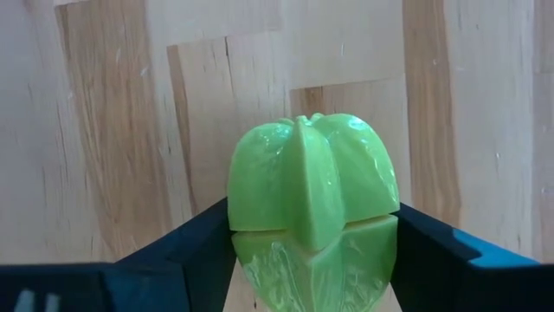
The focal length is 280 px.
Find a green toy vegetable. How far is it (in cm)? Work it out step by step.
Position in the image: (314, 189)
Opposite edges: (228, 212), (389, 212)
Size in the image = 389 - 228 = 161 px
Actual size: about 4.7 cm
Depth = focal length * actual size / size in the image = 280 * 4.7 / 161 = 8.2 cm
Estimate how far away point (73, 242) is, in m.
0.128
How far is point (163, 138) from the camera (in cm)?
11.6
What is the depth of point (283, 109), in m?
0.110
